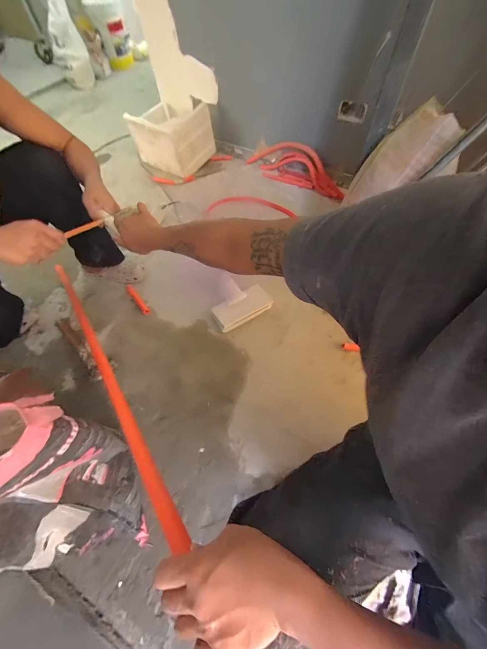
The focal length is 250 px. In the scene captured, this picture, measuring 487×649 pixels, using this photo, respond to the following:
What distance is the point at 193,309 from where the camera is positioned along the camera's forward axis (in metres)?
0.966

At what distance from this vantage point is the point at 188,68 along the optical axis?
1.104m

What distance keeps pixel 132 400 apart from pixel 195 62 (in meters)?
1.387

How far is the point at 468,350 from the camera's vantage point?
16.4cm

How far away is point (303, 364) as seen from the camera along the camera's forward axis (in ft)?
2.741

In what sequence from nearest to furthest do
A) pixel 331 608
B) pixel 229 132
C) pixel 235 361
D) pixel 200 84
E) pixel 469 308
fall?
pixel 469 308, pixel 331 608, pixel 235 361, pixel 200 84, pixel 229 132

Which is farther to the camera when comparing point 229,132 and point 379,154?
point 229,132

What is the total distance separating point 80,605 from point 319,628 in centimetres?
64.4

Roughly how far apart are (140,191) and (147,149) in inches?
8.13

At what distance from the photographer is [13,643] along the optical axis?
1.378ft

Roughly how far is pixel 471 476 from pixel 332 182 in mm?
1309

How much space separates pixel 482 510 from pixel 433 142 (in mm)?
848

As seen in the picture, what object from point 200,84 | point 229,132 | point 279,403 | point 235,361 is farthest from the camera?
point 229,132

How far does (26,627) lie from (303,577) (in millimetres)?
586

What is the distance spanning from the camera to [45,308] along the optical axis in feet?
3.168

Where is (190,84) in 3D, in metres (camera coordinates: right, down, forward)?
(-0.253, -1.135, 1.177)

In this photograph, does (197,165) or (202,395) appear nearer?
(202,395)

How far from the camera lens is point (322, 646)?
209 millimetres

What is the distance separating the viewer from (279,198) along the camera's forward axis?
4.382 feet

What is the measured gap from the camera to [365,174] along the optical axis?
0.814 meters

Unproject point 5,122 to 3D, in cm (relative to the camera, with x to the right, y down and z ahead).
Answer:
(-56.8, -48.4, 59.5)

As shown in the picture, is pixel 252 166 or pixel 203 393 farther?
pixel 252 166

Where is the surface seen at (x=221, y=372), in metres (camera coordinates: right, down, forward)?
(-0.073, 0.160, 0.820)
